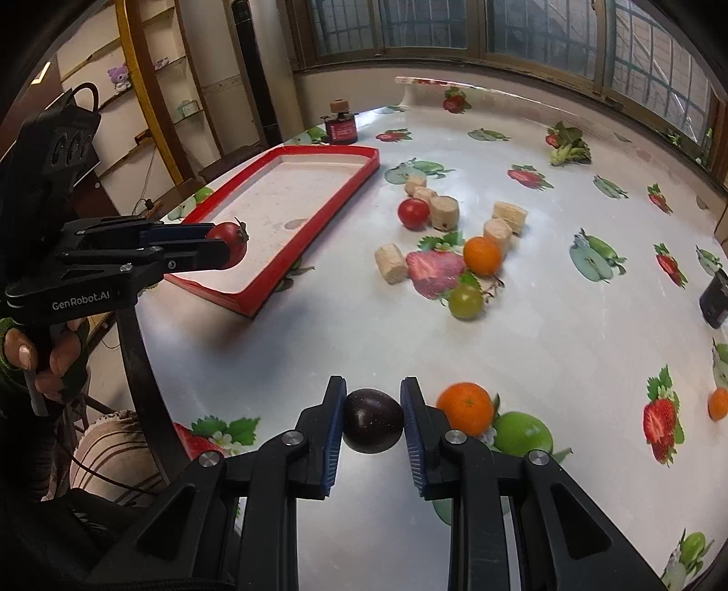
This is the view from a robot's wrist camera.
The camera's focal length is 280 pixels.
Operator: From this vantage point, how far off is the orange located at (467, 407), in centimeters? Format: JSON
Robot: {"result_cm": 14.6}
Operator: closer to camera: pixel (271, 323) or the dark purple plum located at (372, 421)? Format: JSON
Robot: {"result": "dark purple plum located at (372, 421)"}
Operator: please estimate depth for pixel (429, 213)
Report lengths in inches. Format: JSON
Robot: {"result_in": 10.7}
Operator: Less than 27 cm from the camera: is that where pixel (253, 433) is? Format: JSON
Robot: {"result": true}
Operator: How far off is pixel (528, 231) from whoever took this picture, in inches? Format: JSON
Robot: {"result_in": 10.6}
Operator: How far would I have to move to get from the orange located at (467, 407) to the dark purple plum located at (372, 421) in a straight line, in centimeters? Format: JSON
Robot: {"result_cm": 7.3}
